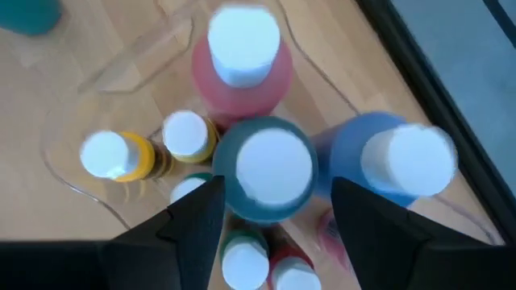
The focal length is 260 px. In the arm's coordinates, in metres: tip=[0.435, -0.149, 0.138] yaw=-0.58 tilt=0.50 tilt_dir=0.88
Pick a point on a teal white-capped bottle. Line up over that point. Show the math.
Teal white-capped bottle: at (270, 168)
Spot straight below the gripper: (281, 187)
Gap right in the picture: about -0.004 m
Gap up in the picture: about 0.008 m
Picture right, in the arm's axes = (cos(yaw), sin(yaw)) = (cos(-0.58), sin(-0.58)) = (0.836, -0.548)
Picture up, in the arm's axes = (-sin(yaw), cos(yaw)) = (0.548, 0.836)
Move = gap right * picture right + gap up * picture up = -0.004 * (0.836, -0.548) + 0.008 * (0.548, 0.836) = (0.001, 0.009) m
New position = tip + move = (0.435, -0.149) + (0.001, 0.009) = (0.436, -0.140) m
Distance to move = sqrt(0.001^2 + 0.009^2) = 0.009 m
Lined up before moving (within 0.02 m)? 0.009 < 0.02, so yes
